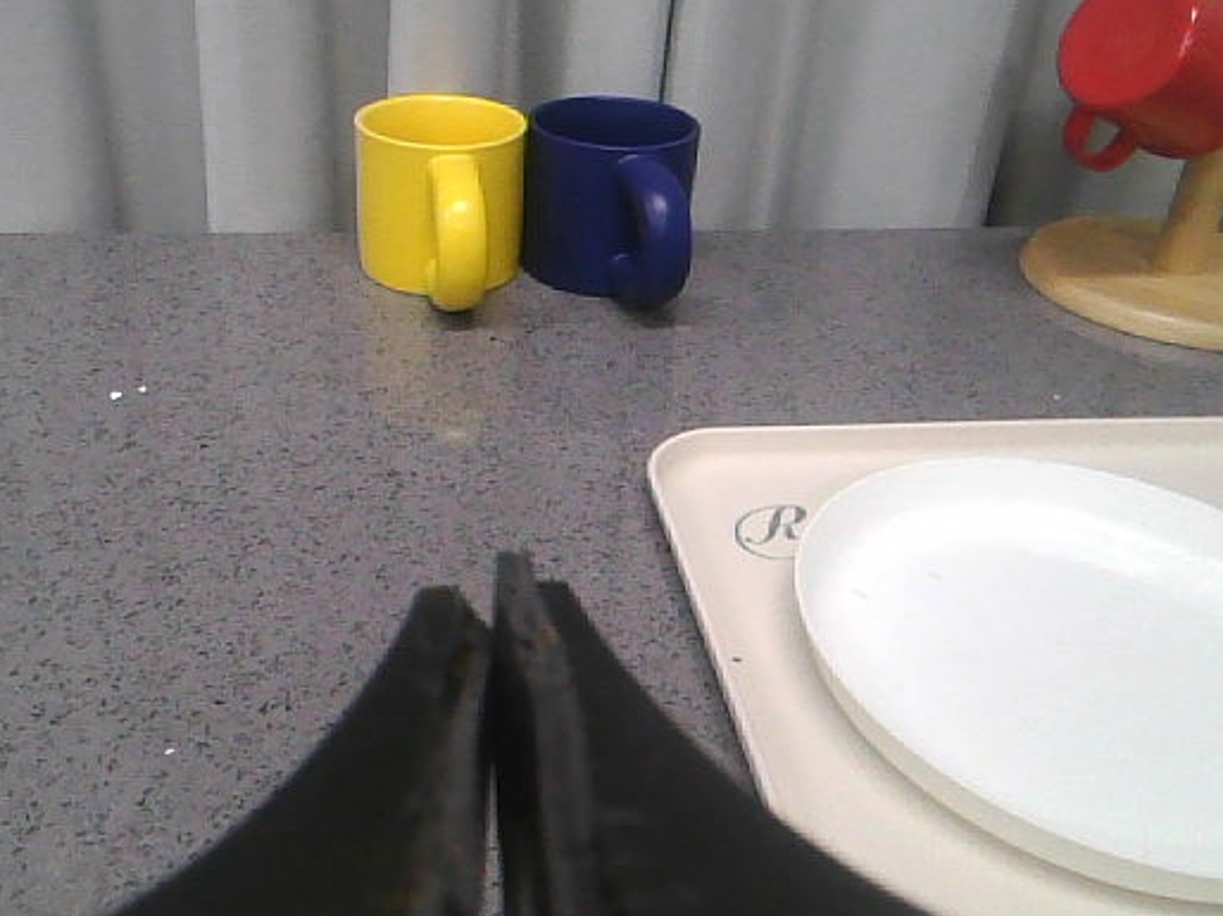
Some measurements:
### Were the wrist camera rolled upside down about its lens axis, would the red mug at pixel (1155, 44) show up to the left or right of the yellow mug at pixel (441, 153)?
left

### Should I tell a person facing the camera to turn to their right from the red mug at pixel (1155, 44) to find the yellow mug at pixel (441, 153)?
yes

